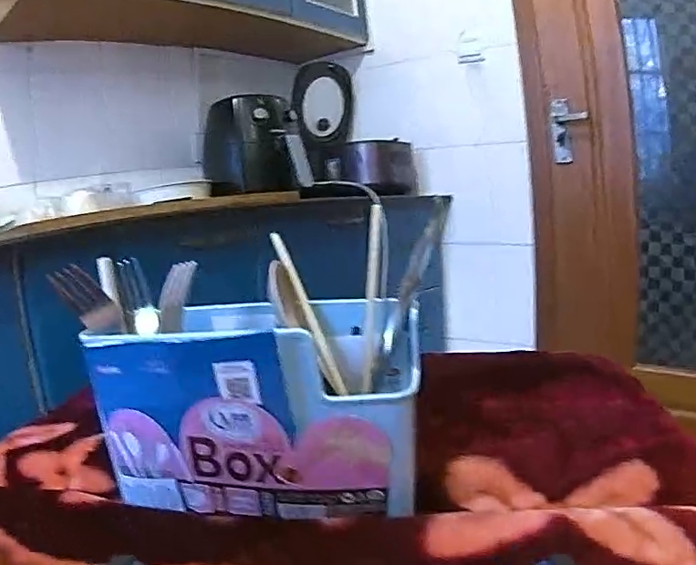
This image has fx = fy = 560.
Work out how far the spot at (651, 232) is from the camera's viewpoint.
A) 131.4 centimetres B) 38.2 centimetres C) 70.9 centimetres D) 20.6 centimetres
Answer: A
Find the distance between the spot at (284, 162) and the camera.
A) 88.1 centimetres B) 216.5 centimetres C) 138.1 centimetres D) 56.2 centimetres
Answer: C
I'd like to know which is nearer the camera: the spot at (19, 47) or the spot at (478, 482).
A) the spot at (19, 47) B) the spot at (478, 482)
Answer: B
For this image, determine the depth of the spot at (177, 451).
A) 28.9 centimetres B) 72.3 centimetres C) 45.7 centimetres
Answer: A
Quick one: depth of the spot at (573, 551)?
A) 22.8 centimetres B) 16.2 centimetres
Answer: A
Find the distance between the spot at (559, 138) and the camera.
A) 142.0 centimetres B) 57.0 centimetres C) 89.9 centimetres D) 224.3 centimetres
Answer: A
